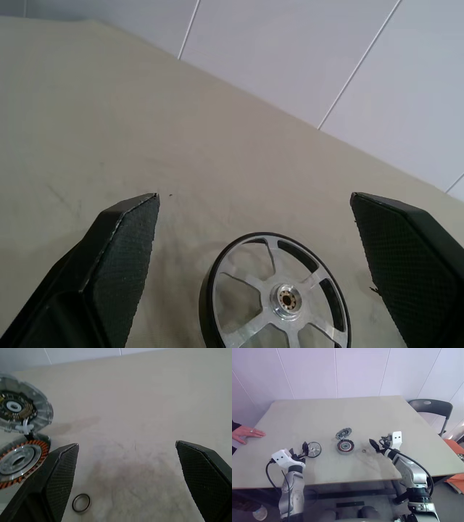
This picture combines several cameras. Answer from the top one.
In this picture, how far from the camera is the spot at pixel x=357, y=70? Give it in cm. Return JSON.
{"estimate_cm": 64.2}

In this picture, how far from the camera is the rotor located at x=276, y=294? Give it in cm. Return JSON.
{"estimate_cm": 14.1}

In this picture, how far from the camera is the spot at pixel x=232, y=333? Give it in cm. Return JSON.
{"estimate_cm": 12.6}

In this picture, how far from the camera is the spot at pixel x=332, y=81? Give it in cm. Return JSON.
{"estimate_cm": 66.3}

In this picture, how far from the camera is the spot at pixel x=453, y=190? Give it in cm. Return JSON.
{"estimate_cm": 73.1}

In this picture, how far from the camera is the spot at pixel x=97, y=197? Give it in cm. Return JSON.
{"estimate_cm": 19.1}

